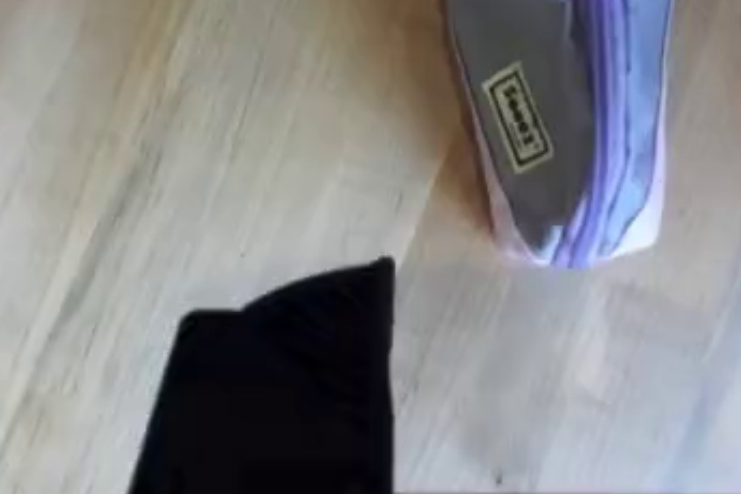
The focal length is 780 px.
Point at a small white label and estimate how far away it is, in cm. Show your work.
Location: (505, 86)
Endpoints: (498, 71), (536, 163)
Span in pixels = √((536 − 498)² + (163 − 71)²) = 100 px
True span ≈ 4.0 cm
Distance from the camera = focal length × true span / span in pixels = 780 × 4.0 / 100 = 31.2 cm
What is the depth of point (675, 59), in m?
0.359
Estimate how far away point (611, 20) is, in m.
0.264
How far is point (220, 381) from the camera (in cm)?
14.4
